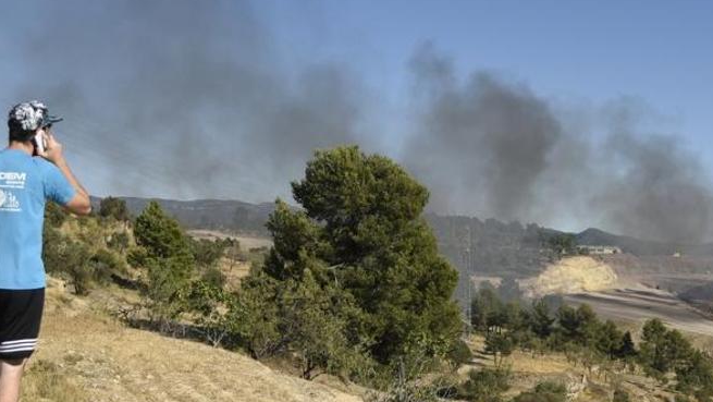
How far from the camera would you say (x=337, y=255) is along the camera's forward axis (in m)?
25.2

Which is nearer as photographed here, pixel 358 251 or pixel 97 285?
pixel 358 251

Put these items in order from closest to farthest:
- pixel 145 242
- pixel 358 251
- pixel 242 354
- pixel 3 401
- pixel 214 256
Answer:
pixel 3 401, pixel 242 354, pixel 358 251, pixel 145 242, pixel 214 256

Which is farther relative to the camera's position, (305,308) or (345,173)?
(345,173)

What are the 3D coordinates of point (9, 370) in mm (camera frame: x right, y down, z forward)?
(-1766, 864, 3612)

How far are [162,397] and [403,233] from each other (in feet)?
49.9

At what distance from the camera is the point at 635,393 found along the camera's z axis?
4227cm

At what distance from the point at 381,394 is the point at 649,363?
1788 inches

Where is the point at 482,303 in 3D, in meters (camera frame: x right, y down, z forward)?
(13.09, 10.62, 74.09)

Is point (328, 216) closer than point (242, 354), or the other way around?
point (242, 354)

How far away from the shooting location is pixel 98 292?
31.4 m

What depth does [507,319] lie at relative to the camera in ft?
219

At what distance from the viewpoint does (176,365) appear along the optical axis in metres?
12.6

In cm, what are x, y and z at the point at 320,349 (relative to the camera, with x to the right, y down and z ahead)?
(-90, 371, 1783)

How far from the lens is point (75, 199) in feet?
12.4

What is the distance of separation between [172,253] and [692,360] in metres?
40.5

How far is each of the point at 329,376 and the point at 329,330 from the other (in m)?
1.69

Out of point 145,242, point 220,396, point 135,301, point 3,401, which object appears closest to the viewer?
point 3,401

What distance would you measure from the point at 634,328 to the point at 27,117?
7885 centimetres

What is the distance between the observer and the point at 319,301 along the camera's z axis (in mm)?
19285

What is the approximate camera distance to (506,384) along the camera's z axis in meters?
36.9

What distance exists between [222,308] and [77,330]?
21.0 feet

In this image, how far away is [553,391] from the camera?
34.4m
